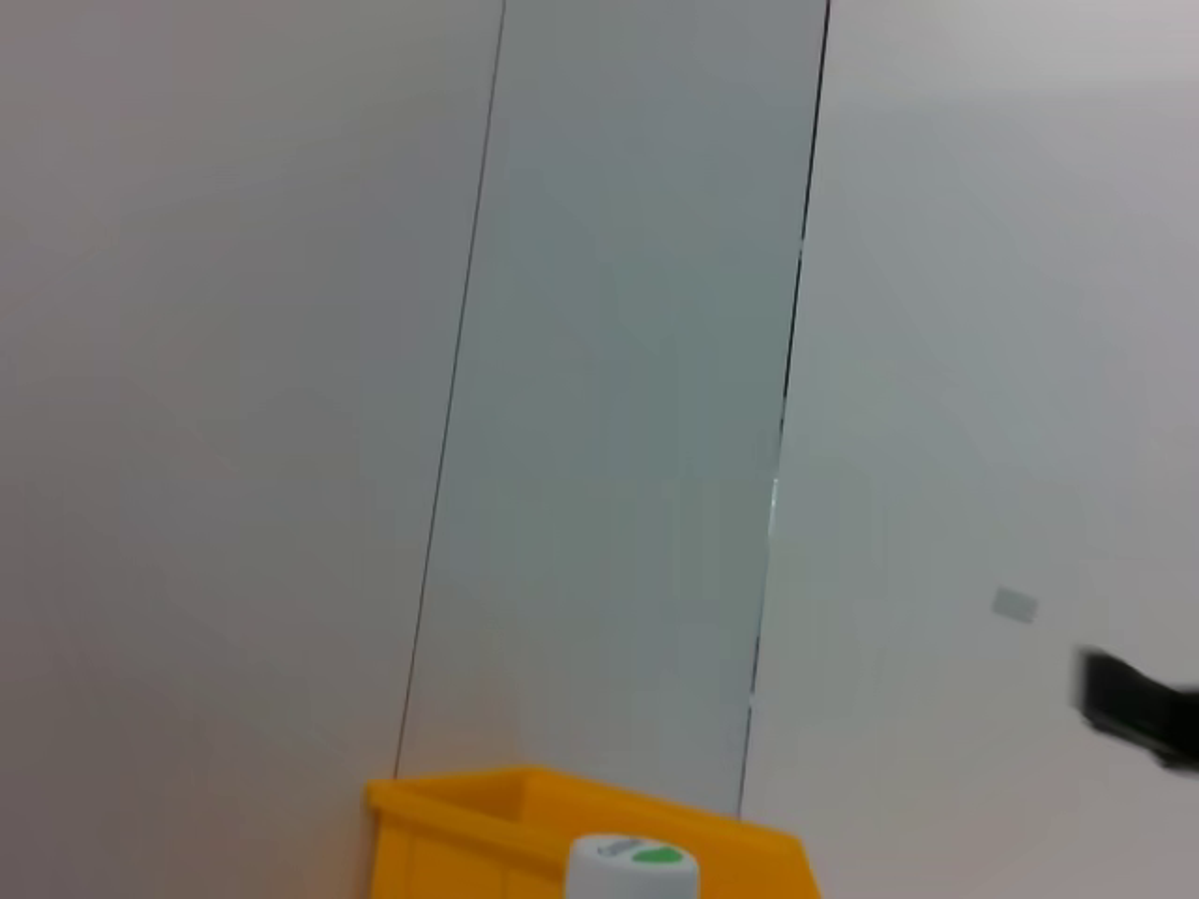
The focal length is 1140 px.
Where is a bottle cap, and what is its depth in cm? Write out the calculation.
Pixel: (636, 868)
Edges: (568, 867), (697, 867)
Span in pixels = 697 - 568 = 129 px
Physical span ~ 3.1 cm
Depth = focal length * physical span / span in pixels = 1140 * 3.1 / 129 = 27.4 cm
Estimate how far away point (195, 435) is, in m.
0.483
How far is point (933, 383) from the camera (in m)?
0.918
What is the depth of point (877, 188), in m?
0.965
